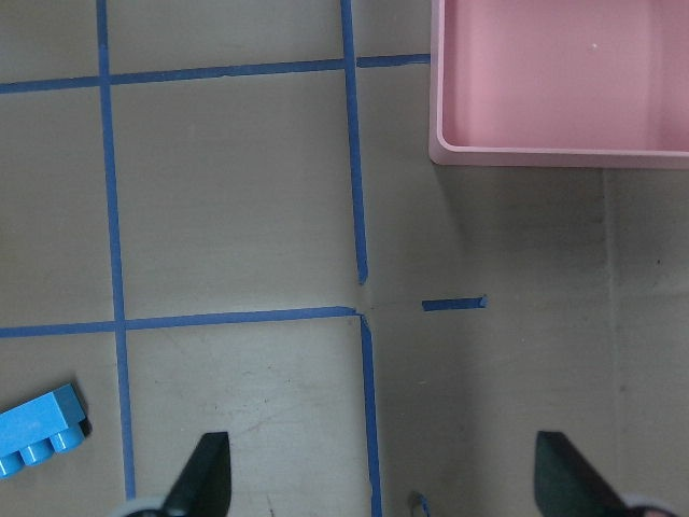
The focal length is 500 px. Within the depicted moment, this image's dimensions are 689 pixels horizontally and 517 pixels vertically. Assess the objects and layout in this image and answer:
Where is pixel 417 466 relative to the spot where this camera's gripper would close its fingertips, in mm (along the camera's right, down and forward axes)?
(56, 143, 326)

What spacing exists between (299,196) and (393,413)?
0.230 meters

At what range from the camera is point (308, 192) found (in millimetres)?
487

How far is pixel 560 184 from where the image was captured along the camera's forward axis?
1.581ft

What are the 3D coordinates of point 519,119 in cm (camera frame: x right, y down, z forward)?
(16.5, -13.6, 48.0)

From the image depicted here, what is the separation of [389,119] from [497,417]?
30.8 centimetres

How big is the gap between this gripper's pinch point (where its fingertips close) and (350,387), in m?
0.333

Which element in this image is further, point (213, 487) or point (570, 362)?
point (570, 362)

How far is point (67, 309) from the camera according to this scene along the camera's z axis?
19.35 inches

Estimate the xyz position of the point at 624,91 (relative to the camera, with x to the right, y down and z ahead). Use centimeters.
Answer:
(26.6, -16.3, 47.7)

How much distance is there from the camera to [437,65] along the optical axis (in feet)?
1.307

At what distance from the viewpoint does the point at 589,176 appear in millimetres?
481

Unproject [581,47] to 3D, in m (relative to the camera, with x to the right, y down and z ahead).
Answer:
(0.225, -0.204, 0.478)

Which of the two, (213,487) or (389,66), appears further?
(389,66)

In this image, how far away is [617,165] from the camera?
0.444 m

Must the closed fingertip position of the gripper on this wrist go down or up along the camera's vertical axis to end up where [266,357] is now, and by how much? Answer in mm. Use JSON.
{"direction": "down", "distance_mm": 37}

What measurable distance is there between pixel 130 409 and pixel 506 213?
1.359ft

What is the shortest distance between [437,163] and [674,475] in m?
0.380

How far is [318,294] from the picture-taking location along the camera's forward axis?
1.598ft

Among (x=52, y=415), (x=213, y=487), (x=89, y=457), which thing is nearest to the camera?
(x=213, y=487)

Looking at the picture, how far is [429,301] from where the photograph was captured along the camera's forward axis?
0.485m

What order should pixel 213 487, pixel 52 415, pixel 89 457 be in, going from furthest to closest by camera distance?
pixel 89 457
pixel 52 415
pixel 213 487

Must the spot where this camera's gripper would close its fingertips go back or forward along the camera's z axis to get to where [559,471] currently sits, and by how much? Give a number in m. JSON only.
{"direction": "back", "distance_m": 0.031}

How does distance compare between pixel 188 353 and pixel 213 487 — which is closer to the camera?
pixel 213 487

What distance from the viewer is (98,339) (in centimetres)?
49.1

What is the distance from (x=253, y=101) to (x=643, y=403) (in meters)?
0.478

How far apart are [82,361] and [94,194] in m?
0.165
